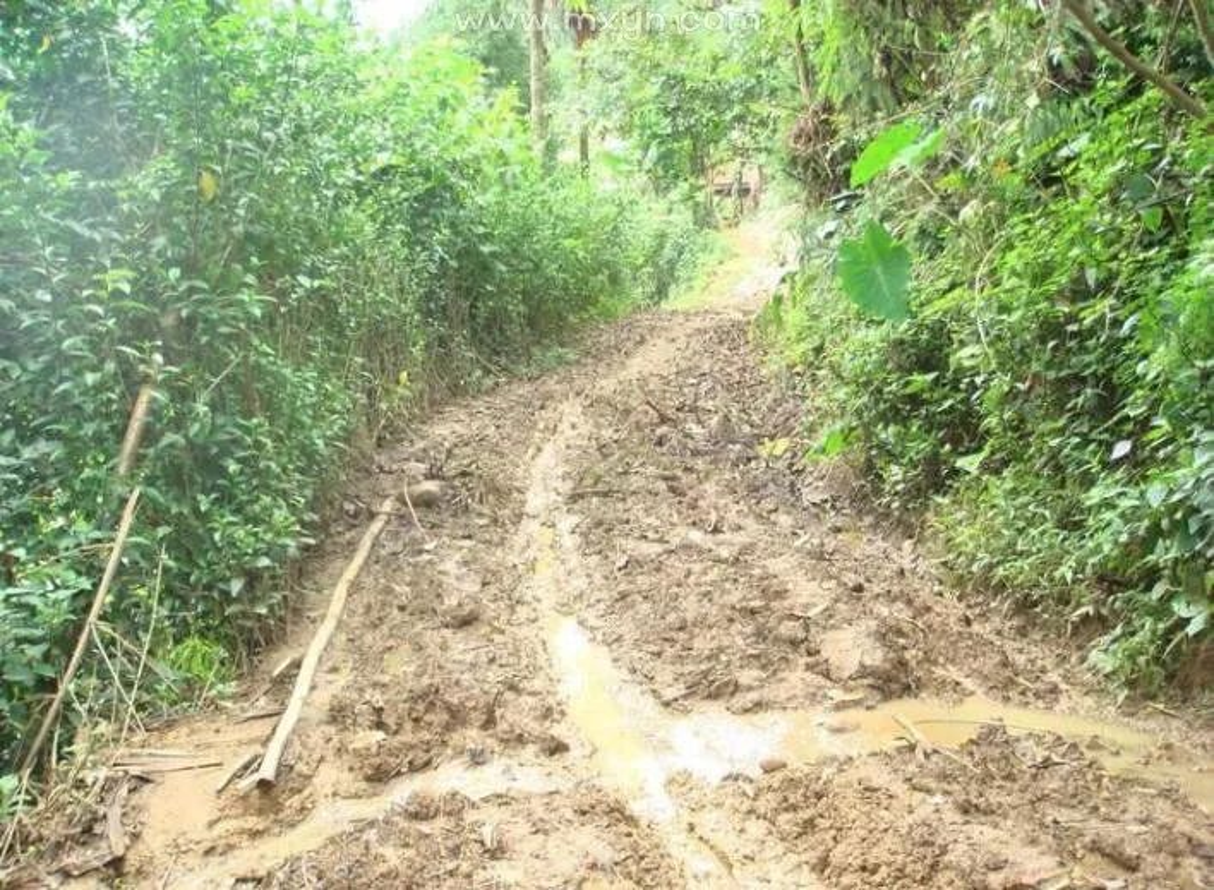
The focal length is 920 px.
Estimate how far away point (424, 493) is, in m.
6.629
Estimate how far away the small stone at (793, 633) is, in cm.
453.3
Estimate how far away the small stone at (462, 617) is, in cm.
503.1
